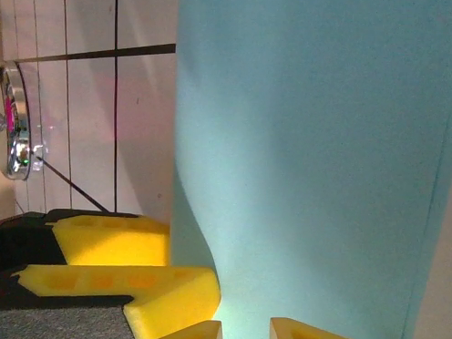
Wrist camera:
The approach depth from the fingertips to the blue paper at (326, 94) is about 0.03m.
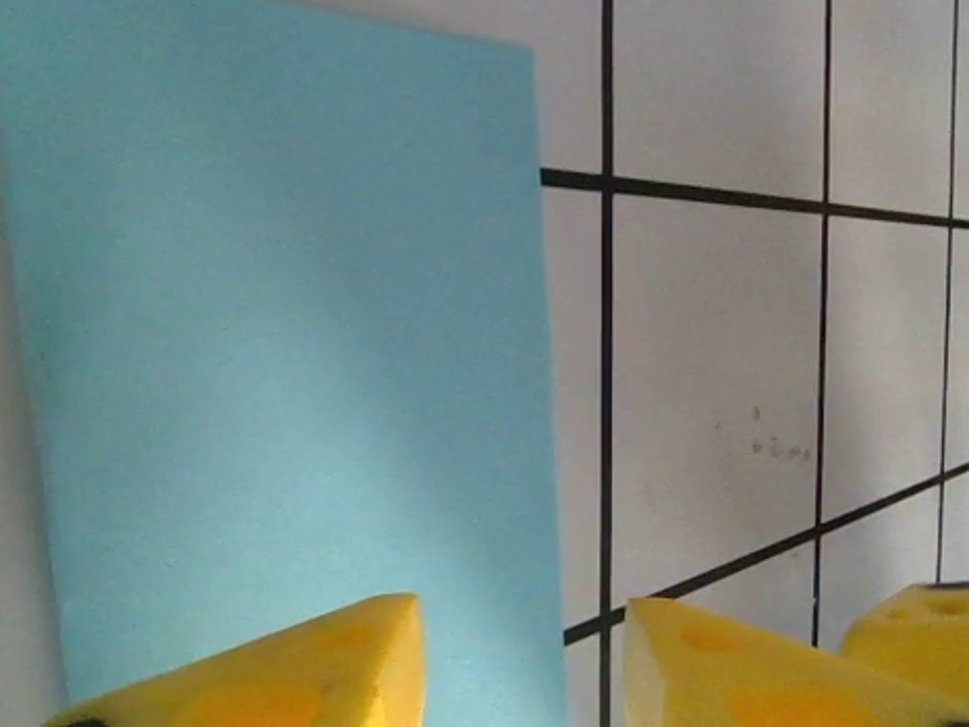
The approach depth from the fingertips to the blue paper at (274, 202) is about 0.06m.
